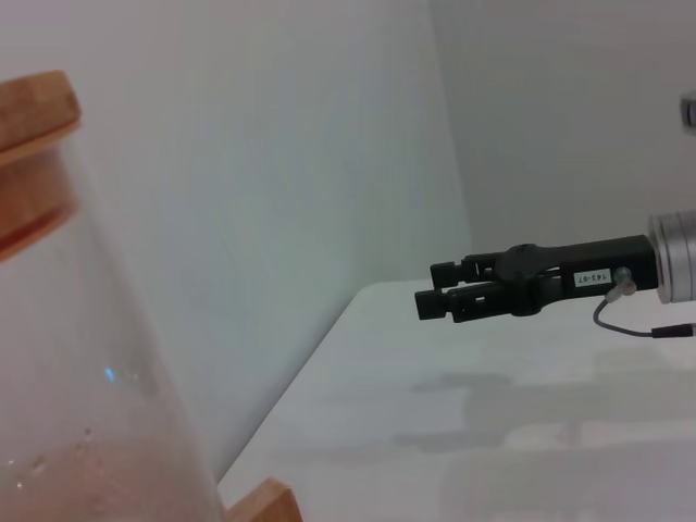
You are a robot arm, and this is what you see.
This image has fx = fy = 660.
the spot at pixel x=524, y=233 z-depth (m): 0.775
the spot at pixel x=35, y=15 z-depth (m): 0.308
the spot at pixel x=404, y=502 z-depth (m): 0.329
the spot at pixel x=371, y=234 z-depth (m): 0.627
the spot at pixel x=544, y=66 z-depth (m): 0.692
